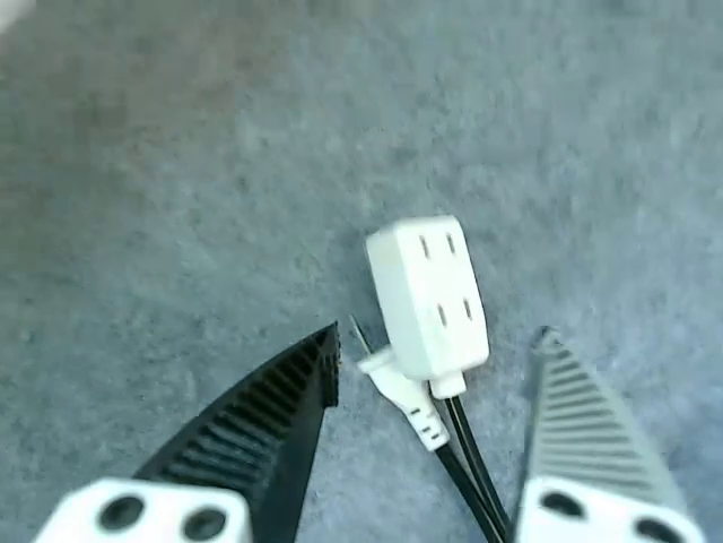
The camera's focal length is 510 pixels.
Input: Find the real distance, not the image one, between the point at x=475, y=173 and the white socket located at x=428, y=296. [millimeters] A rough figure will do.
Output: Approx. 48 millimeters.
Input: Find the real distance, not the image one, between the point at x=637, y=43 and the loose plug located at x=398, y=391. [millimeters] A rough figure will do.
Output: Approx. 133 millimeters.
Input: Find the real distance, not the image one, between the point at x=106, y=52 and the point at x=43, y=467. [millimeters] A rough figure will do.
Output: Approx. 169 millimeters.
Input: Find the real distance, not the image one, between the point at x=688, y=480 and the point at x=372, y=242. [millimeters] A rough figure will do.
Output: Approx. 125 millimeters.
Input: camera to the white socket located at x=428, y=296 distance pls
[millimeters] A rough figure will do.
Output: Approx. 151 millimeters.
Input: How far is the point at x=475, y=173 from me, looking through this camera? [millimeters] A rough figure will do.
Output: Approx. 170 millimeters.
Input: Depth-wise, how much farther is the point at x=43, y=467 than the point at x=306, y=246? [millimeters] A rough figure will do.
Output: Approx. 28 millimeters.
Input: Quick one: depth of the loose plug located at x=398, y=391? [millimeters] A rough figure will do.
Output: Approx. 171 millimeters.
